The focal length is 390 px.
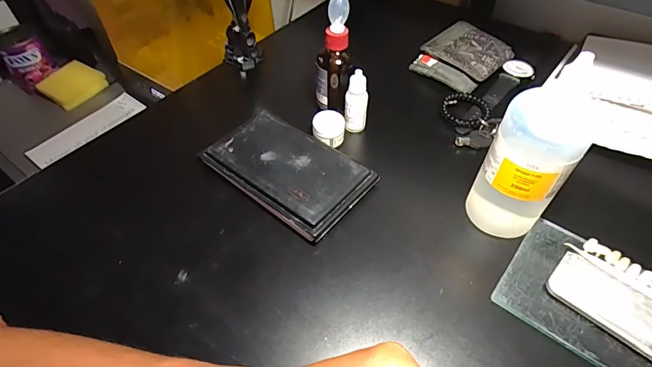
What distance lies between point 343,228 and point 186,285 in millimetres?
143

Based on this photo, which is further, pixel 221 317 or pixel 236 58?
pixel 236 58

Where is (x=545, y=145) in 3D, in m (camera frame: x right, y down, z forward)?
(0.150, -0.026, 0.275)

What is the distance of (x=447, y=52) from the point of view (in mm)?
485

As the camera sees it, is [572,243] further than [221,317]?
Yes

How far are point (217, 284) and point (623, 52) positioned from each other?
55.7cm

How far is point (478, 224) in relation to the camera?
0.359m

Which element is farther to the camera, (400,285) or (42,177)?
(42,177)

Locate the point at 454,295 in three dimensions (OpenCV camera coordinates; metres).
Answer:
(0.102, 0.090, 0.314)

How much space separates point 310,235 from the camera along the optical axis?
0.339m

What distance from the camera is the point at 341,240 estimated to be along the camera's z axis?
0.348 m

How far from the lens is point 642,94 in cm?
42.0

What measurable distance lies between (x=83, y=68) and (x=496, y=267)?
2.777 feet

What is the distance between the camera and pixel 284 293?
31.6cm

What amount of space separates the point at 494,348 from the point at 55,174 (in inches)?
17.98

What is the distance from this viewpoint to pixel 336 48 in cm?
40.3

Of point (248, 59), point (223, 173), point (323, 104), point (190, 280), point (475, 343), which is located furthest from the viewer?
point (248, 59)

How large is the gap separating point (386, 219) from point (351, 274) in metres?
0.067

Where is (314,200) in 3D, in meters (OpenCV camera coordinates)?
(-0.010, 0.016, 0.351)

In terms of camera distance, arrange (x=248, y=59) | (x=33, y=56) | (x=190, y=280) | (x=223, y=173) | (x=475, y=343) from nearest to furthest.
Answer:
(x=475, y=343) < (x=190, y=280) < (x=223, y=173) < (x=248, y=59) < (x=33, y=56)

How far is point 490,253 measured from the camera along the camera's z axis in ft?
1.117

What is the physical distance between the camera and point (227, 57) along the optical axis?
0.529m

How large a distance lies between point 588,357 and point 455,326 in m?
0.092
